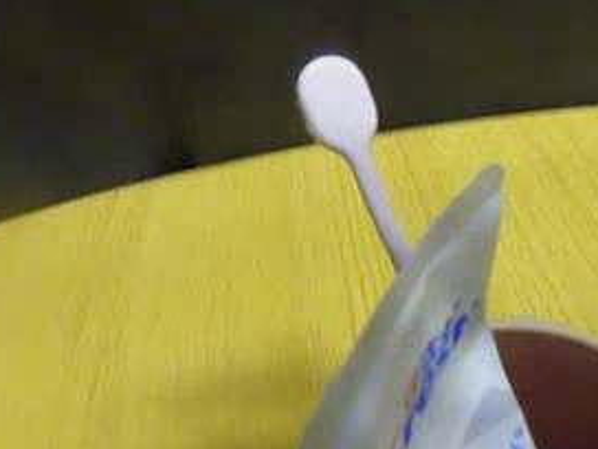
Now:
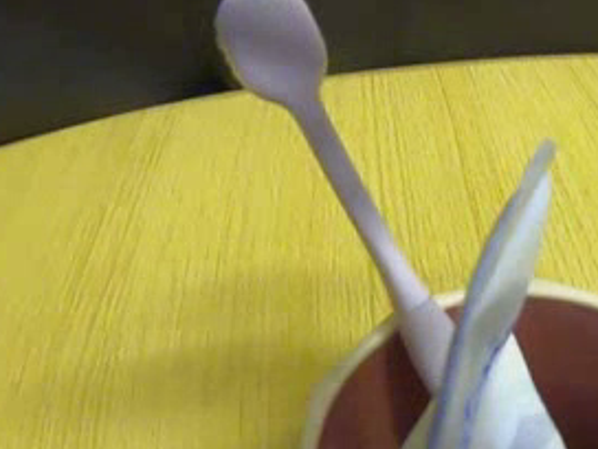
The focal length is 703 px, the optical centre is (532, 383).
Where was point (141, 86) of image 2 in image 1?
[119, 164]
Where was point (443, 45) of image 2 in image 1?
[399, 112]
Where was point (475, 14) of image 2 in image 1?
[428, 81]
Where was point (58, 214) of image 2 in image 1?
[46, 292]
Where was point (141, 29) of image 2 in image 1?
[113, 110]
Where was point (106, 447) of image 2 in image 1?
out of view
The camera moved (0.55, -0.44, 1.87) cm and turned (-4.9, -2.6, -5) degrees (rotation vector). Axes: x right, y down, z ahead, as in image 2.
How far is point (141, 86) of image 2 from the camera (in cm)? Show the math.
Match in image 1: (119, 164)
Lens distortion: too large to triangulate
Depth: about 31.2 cm
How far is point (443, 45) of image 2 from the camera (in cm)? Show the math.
Match in image 1: (399, 112)
Lens distortion: too large to triangulate
Depth: about 34.4 cm
